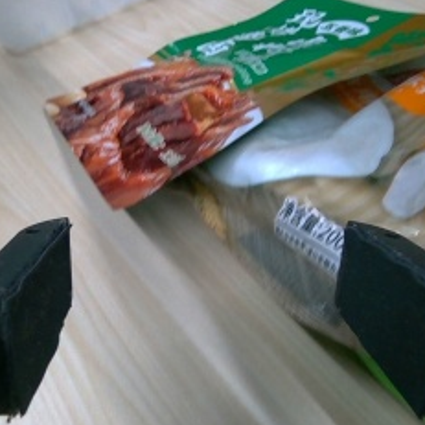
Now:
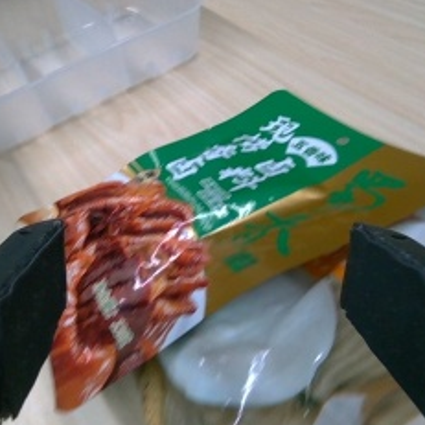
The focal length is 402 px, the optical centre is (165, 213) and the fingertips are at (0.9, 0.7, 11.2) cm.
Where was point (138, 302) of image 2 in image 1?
[186, 137]
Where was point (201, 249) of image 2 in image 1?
[245, 93]
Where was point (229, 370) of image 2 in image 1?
[296, 155]
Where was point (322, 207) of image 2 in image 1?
[362, 60]
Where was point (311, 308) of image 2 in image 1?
[369, 117]
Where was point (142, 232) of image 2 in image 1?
[181, 90]
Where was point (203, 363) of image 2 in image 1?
[267, 154]
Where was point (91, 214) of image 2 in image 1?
[123, 86]
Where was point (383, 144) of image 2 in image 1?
[415, 15]
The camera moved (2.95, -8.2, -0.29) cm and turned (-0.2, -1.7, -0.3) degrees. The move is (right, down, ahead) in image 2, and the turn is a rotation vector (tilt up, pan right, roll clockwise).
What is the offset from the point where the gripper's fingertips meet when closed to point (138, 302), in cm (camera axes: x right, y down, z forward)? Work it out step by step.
Match in image 1: (186, 137)
Lens distortion: small
With the camera's turn undone = (186, 137) rotated by (0.2, 1.7, 0.3) degrees = (198, 136)
Parallax in y = 136 − 302 = -166 px
Pixels from centre = 136 − 213 = -77 px
Depth = (focal length × move down − pixels from centre × move ahead) / parallax = (402 × (-8.2) − (-77) × (-0.29)) / (-166) = (-3296.4 − 22.33) / (-166) = -3318.73 / (-166) = 20.0 cm
Right of the camera = (x − centre x) × depth / focal length = (138 − 165) × 20.0 / 402 = -1.3 cm
Down from the camera = (y − centre y) × depth / focal length = (302 − 213) × 20.0 / 402 = 4.4 cm
From the fingertips = (right, down, depth) − fingertips = (-1.3, 4.4, 20.0) − (0.9, 0.7, 11.2) = (-2.2, 3.7, 8.8) cm
Is that point where the fingertips would close? no
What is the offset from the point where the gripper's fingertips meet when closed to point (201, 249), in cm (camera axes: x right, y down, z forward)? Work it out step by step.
Match in image 1: (245, 93)
Lens distortion: small
With the camera's turn undone = (245, 93) rotated by (0.2, 1.7, 0.3) degrees = (258, 91)
Parallax in y = 91 − 249 = -158 px
Pixels from centre = 91 − 213 = -122 px
Depth = (focal length × move down − pixels from centre × move ahead) / parallax = (402 × (-8.2) − (-122) × (-0.29)) / (-158) = (-3296.4 − 35.38) / (-158) = -3331.78 / (-158) = 21.1 cm
Right of the camera = (x − centre x) × depth / focal length = (201 − 165) × 21.1 / 402 = 1.9 cm
Down from the camera = (y − centre y) × depth / focal length = (249 − 213) × 21.1 / 402 = 1.9 cm
From the fingertips = (right, down, depth) − fingertips = (1.9, 1.9, 21.1) − (0.9, 0.7, 11.2) = (1.0, 1.2, 9.9) cm
Is that point where the fingertips would close? no
